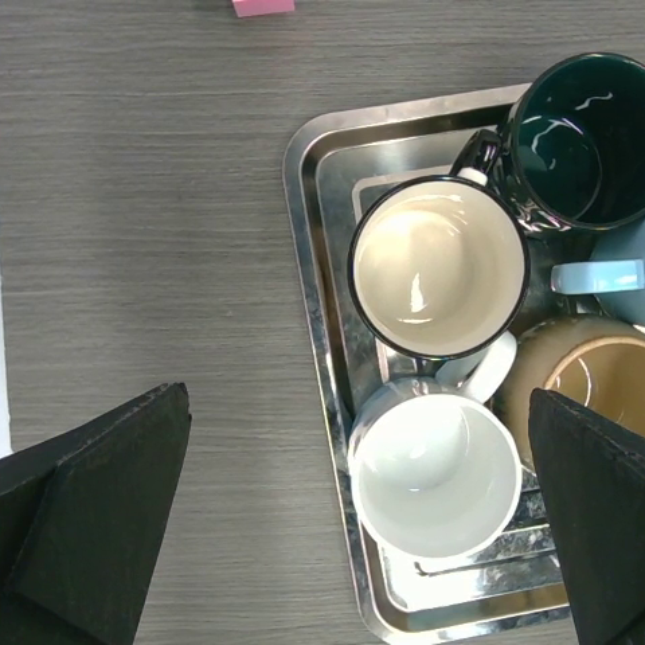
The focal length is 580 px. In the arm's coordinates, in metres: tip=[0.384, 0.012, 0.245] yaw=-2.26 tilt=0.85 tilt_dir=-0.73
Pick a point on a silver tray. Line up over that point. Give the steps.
Silver tray: at (491, 591)
Spot straight below the gripper: (343, 346)
Error right in the picture ≈ 0.101 m
Error up in the picture ≈ -0.168 m
Picture right, in the arm's axes = (cos(yaw), sin(yaw)) = (cos(-2.26), sin(-2.26)) = (-0.636, -0.772)
Picture up, in the arm's axes = (-sin(yaw), cos(yaw)) = (0.772, -0.636)
Move = error right · picture right + error up · picture up = 0.101 · (-0.636, -0.772) + (-0.168) · (0.772, -0.636) = (-0.194, 0.029) m
Goal = tip + move = (0.384, 0.012) + (-0.194, 0.029) = (0.190, 0.041) m
Distance to move = √((-0.194)² + 0.029²) = 0.196 m
Already lined up (within 0.02 m)? 0.196 ≥ 0.02, so no
